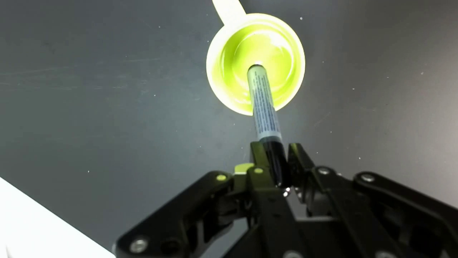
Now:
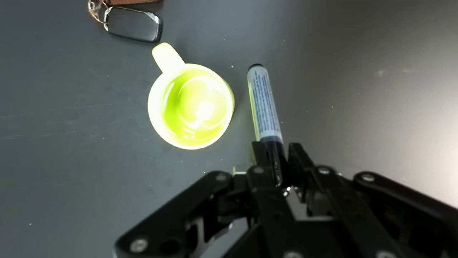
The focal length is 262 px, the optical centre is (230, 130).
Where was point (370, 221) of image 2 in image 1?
on the gripper
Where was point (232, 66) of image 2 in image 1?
[300, 18]
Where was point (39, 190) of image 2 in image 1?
[94, 142]
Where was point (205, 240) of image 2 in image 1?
on the gripper
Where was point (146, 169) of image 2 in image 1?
[196, 130]
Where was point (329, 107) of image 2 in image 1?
[418, 73]
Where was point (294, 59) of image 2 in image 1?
[382, 11]
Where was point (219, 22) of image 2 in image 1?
out of view
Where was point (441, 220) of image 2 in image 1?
on the gripper
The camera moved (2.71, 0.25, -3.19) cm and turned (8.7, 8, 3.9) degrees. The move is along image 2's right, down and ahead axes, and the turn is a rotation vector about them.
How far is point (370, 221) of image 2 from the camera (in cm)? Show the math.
Same point in image 1: it moves with the camera, so can't triangulate
Estimated depth ≈ 8.6 cm
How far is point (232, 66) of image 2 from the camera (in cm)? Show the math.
Same point in image 1: (300, 18)
Lens distortion: small
Corrected for the turn = (300, 18) rotated by (-8.7, -8, -3.9) degrees = (254, 62)
Parallax in x = 254 − 232 = 22 px
Pixels from centre = 254 − 230 = 24 px
Depth = (focal length × move right − pixels from centre × move ahead) / parallax = (262 × 2.71 − 24 × (-3.19)) / 22 = (710.02 − (-76.56)) / 22 = 786.58 / 22 = 35.8 cm
